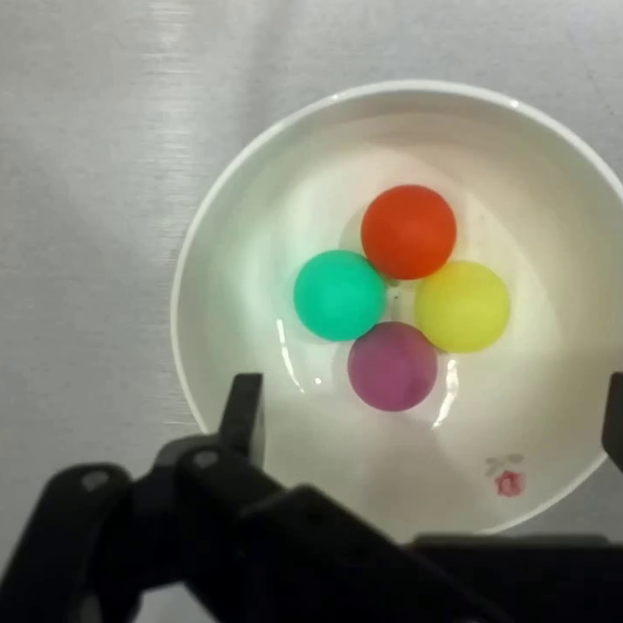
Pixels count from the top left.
Is the purple ball narrow enough to go between the gripper's fingers at their full opening of 0.094m? Yes or no?
Yes
Keeping the camera still, which direction would the white bowl at 558,415 have to move to be centred left-to-right in the image? Answer left or right.
Left
Left or right: which way does the white bowl at 558,415 travel to reach the purple ball in this shot?
Left
